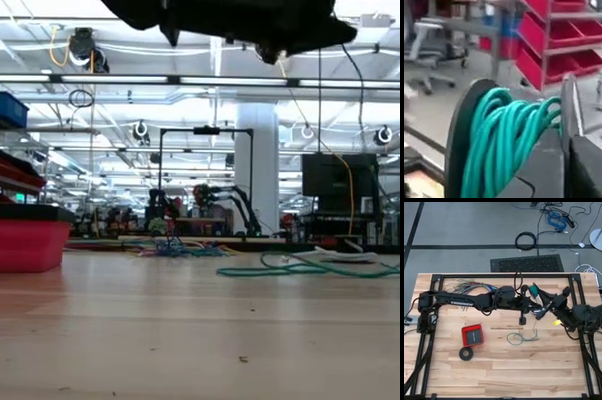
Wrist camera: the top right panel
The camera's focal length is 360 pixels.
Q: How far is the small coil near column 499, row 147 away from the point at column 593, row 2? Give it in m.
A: About 3.76m.
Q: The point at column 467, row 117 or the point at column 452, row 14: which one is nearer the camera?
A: The point at column 467, row 117 is the nearer one.
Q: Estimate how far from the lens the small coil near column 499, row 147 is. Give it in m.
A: Roughly 0.11m from the viewpoint.
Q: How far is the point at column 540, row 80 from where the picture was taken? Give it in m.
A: Approximately 3.24m.
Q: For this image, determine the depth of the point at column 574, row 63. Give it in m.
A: Depth: 3.53m.
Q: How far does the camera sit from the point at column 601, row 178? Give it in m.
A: Depth: 0.07m.
